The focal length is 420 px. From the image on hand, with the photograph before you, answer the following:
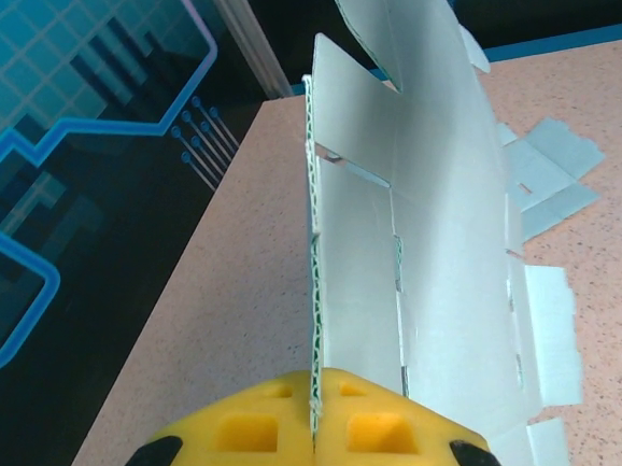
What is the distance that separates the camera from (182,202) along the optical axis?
68.4 centimetres

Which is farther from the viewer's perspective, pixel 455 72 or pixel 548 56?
pixel 548 56

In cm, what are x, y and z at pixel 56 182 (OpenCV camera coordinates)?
(-31.3, -6.2, 51.1)

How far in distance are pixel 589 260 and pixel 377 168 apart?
0.37m

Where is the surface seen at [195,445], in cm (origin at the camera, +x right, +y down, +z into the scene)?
(-1.7, 3.1, 6.1)

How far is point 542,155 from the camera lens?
50.9 cm

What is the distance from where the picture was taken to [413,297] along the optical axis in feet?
0.51

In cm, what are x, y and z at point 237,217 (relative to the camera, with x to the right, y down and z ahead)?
(-12.0, -2.4, 68.1)

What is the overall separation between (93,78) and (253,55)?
34.7 cm

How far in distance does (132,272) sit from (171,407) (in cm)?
20.2

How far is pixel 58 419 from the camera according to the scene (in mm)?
509

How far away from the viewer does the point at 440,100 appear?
192 millimetres

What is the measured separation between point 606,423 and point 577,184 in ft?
0.84

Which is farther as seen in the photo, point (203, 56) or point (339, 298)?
point (203, 56)

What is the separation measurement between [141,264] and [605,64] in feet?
2.30

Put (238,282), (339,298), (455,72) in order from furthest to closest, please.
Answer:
(238,282) > (455,72) > (339,298)

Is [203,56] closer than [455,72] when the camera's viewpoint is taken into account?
No

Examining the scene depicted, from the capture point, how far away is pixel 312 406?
0.07 metres

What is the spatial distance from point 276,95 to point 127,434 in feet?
2.18

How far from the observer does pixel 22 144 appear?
1.568ft

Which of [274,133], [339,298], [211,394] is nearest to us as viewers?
[339,298]

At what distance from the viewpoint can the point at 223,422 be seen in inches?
2.67

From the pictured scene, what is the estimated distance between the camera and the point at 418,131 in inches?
6.78
